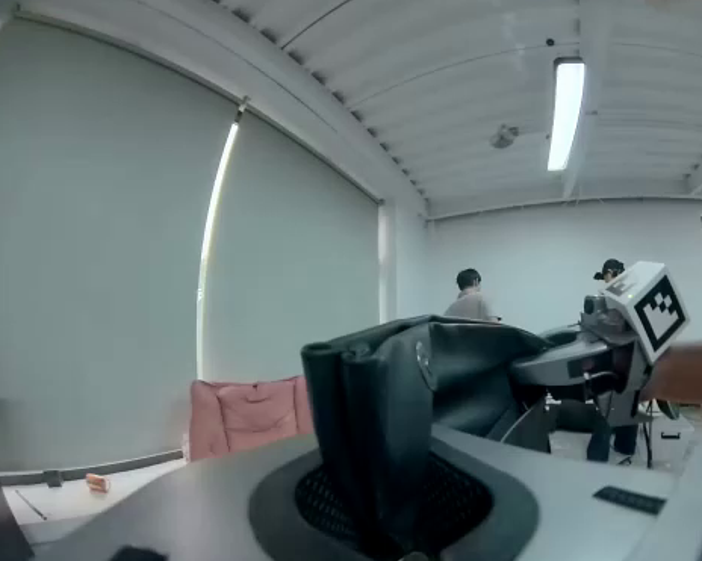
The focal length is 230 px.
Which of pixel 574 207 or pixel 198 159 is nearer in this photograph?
pixel 198 159

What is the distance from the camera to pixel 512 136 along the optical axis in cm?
133.7

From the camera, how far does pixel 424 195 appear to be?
293.0 cm

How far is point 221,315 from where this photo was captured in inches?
46.03

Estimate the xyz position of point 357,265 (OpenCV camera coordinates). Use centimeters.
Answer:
(6.2, -14.5, 216.6)

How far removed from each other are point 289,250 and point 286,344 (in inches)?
25.02

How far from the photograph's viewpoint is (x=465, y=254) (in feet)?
9.242

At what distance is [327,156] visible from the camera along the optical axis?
1852 millimetres

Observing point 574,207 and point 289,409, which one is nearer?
point 289,409

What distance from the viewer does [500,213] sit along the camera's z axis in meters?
2.632

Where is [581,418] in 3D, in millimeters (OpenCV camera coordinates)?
(2292, 1328, 1338)

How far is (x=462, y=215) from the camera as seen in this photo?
2924 mm

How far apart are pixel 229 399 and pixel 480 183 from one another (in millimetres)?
3195

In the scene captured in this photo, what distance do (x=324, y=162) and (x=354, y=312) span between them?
135.1cm

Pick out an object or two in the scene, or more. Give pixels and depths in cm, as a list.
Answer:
- pink seat (245,413): 90.4 cm

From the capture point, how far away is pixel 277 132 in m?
1.557

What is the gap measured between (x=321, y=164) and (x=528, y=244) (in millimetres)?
2550

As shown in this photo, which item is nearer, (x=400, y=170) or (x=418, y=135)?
(x=418, y=135)
